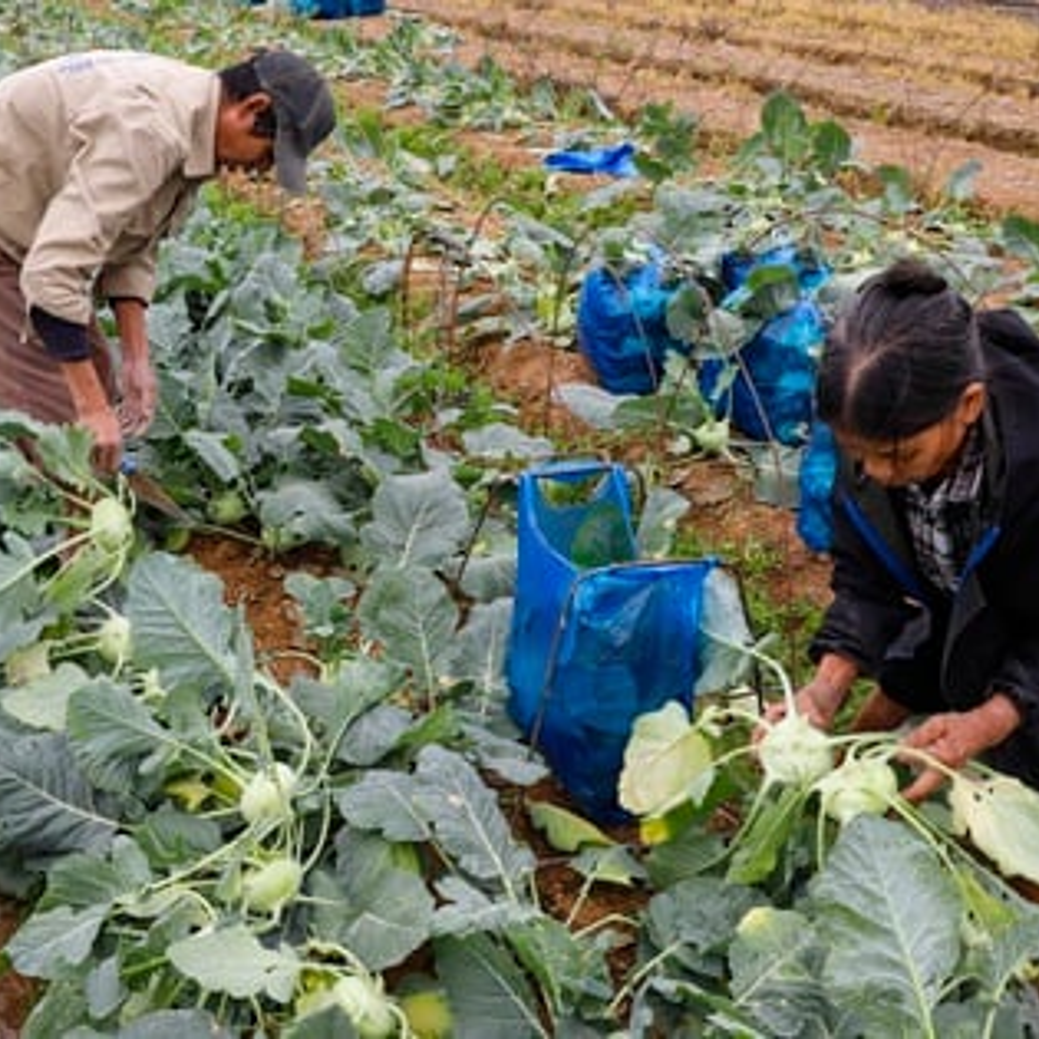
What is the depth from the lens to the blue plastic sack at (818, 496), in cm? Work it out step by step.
Edges: (819, 422), (813, 553)
Real size parallel to the image plane ≈ 35.9 cm
Size in the image = √((819 - 813)² + (553 - 422)²) = 131 px
Focal length ≈ 1340 px
Depth = focal length · real size / size in the image = 1340 · 35.9 / 131 = 367.2 cm
